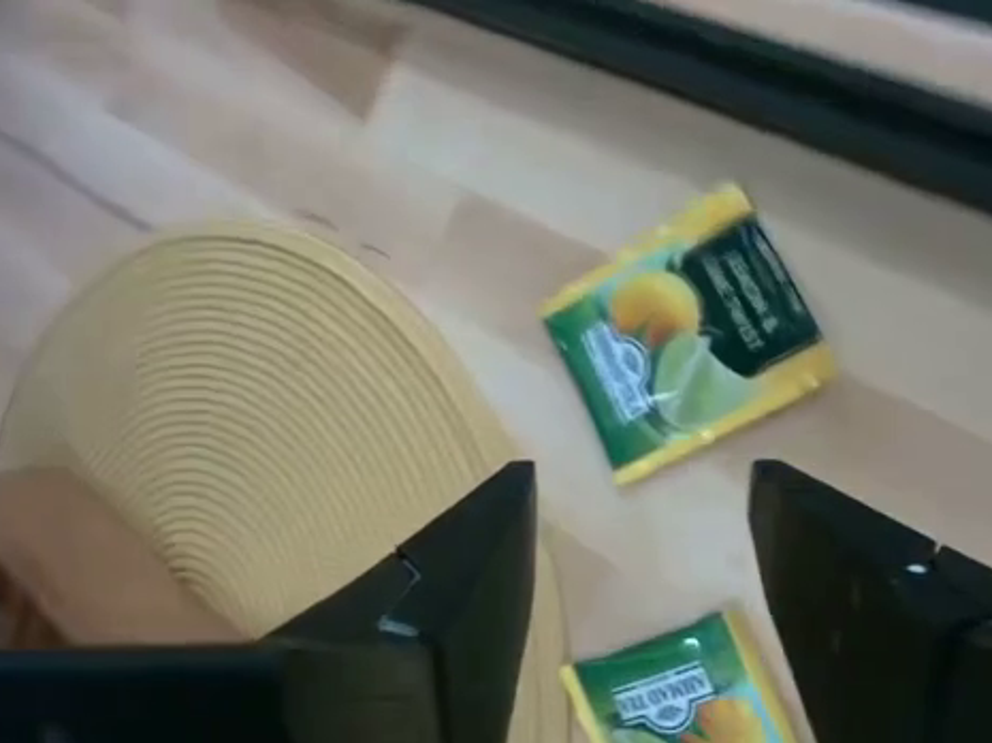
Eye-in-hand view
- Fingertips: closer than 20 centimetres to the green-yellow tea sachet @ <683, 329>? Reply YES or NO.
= YES.
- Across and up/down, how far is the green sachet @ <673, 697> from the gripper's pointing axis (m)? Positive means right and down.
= (0.014, 0.112)
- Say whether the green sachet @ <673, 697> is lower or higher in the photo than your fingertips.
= Lower.
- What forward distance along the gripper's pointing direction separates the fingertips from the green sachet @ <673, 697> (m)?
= 0.073
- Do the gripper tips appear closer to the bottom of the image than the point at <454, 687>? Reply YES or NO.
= NO.
